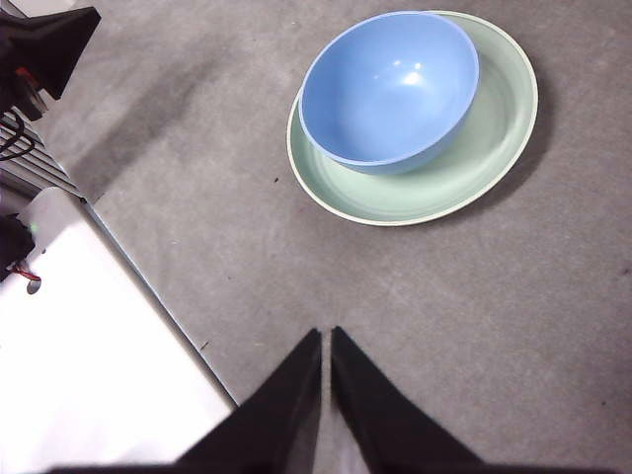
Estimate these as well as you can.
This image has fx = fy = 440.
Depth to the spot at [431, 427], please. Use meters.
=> The depth is 0.08 meters.
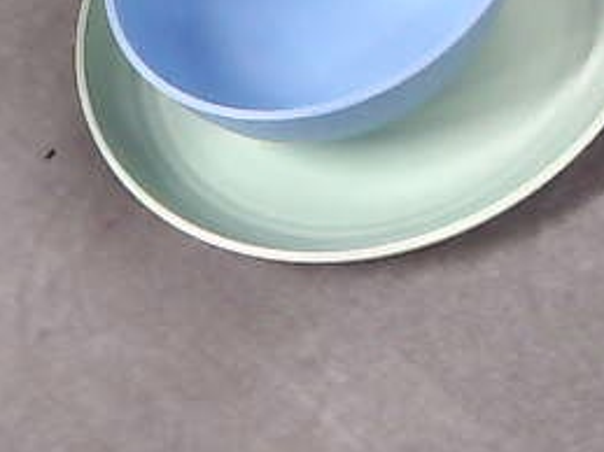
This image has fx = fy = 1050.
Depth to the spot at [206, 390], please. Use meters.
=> The depth is 0.35 meters.
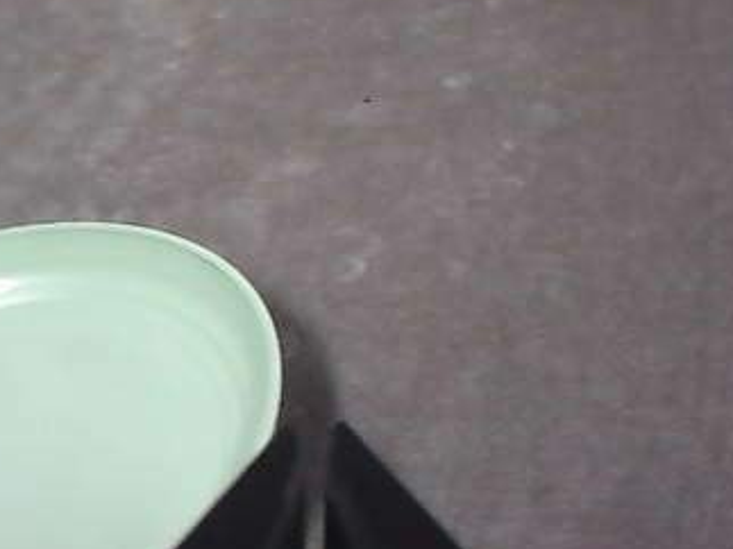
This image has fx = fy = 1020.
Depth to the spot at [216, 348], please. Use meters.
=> The depth is 0.32 meters.
